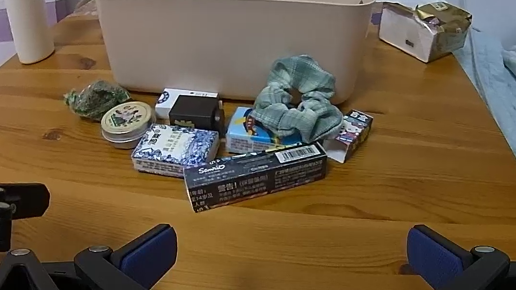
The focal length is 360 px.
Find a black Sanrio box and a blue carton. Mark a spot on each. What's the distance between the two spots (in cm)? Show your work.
Black Sanrio box: at (257, 179), depth ≈ 26.7 cm
Blue carton: at (247, 135), depth ≈ 29.9 cm
Offset across the image ≈ 3.5 cm
Depth offset = 29.9 - 26.7 = 3.2 cm
Total distance = sqrt(offset across the image^2 + depth offset^2) = sqrt(3.5^2 + 3.2^2) = 4.7 cm
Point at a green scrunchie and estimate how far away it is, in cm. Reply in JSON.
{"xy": [298, 99], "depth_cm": 32.2}
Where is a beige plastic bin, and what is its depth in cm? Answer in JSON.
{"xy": [233, 36], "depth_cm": 31.3}
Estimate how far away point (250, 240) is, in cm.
24.4
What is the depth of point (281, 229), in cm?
25.4
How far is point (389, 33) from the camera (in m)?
0.523
